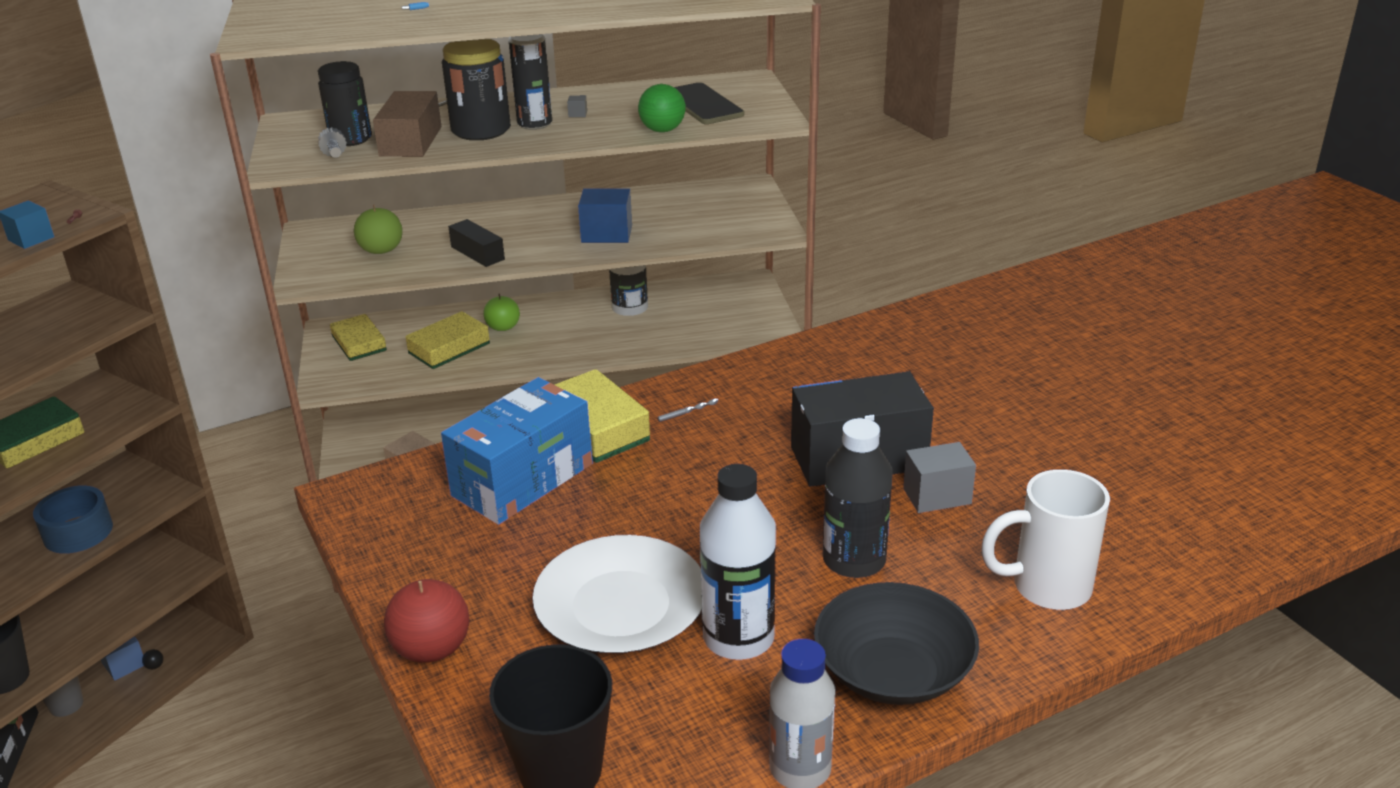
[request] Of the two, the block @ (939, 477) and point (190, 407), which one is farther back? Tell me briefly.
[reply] Probably point (190, 407).
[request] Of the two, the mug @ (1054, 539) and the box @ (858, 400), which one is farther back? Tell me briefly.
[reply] Probably the box.
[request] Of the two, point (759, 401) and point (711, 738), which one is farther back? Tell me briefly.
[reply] Probably point (759, 401).
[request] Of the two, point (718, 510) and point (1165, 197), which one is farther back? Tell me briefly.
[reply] Probably point (1165, 197).
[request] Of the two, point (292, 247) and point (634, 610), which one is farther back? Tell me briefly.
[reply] Probably point (292, 247).
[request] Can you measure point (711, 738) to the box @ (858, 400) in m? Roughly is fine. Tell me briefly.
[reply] Roughly 0.4 m.
